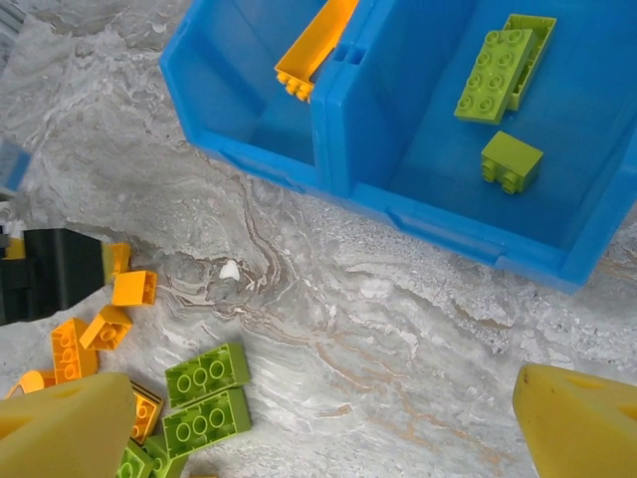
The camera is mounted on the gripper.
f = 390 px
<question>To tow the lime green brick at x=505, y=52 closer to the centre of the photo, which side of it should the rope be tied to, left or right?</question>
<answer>left</answer>
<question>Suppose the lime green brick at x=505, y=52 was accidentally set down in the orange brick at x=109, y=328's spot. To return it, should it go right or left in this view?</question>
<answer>right</answer>
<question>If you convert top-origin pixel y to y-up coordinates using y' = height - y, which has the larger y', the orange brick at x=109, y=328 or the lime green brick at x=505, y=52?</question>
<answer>the lime green brick</answer>
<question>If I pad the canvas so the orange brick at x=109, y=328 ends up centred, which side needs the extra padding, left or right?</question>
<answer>left</answer>
